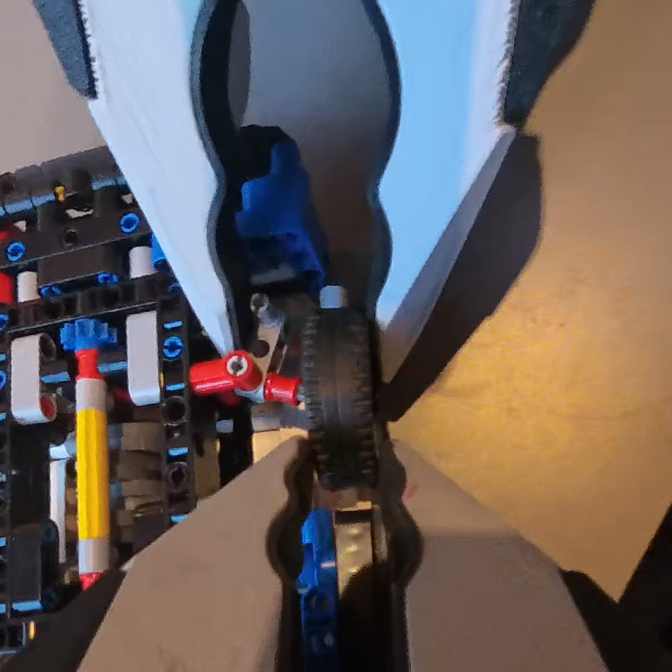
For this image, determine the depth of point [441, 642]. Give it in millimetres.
Approximately 75 millimetres.

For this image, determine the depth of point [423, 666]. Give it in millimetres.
Approximately 71 millimetres.

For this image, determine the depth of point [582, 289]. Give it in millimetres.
Approximately 192 millimetres.

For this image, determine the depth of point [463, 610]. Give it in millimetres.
Approximately 80 millimetres.

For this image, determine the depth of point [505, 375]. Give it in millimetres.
Approximately 190 millimetres.

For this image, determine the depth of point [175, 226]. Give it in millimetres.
Approximately 144 millimetres.

